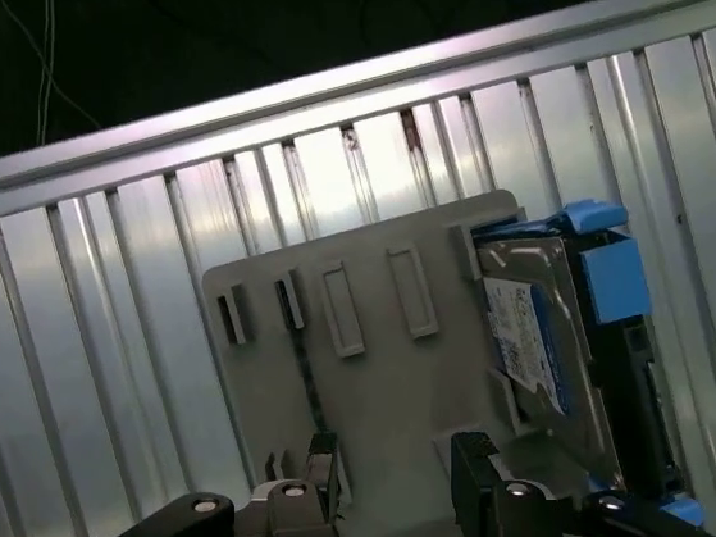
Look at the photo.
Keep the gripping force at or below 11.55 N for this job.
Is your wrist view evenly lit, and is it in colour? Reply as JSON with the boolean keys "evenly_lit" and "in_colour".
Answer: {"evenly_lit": false, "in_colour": true}
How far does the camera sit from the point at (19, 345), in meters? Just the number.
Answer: 0.331
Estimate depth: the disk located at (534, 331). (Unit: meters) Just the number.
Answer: 0.226
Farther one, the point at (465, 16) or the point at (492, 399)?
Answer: point at (465, 16)
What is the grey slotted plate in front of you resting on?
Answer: The grey plate is on a ribbed, silvery metal surface.
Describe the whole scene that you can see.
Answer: A grey plate with raised slots lies on a ribbed, silvery metal surface, and a hard drive with blue and black parts around it stands at the plate's right side. Black gripper fingers reach in from the bottom edge, and the area beyond the metal surface is dark.
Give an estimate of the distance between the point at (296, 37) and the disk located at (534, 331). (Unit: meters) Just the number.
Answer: 1.080
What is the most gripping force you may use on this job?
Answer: 11.55 N
